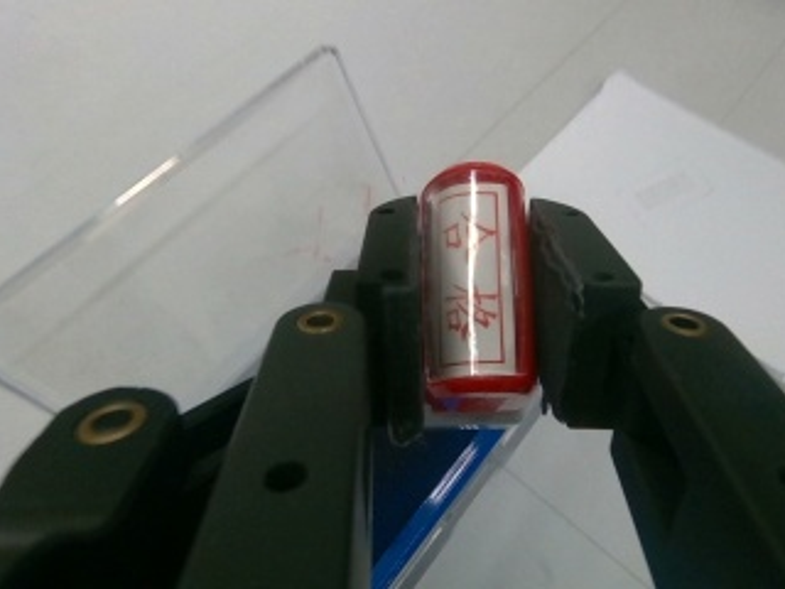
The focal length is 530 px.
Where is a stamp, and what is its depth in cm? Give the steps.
Pixel: (474, 288)
Edge pixels: (472, 162), (481, 425)
Span in the image = sqrt((481 - 472)^2 + (425 - 162)^2) = 263 px
Real span ≈ 5.3 cm
Depth = focal length * real span / span in the image = 530 * 5.3 / 263 = 10.7 cm
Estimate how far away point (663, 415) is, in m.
0.07
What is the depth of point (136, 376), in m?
0.22
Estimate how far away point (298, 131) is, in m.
0.27
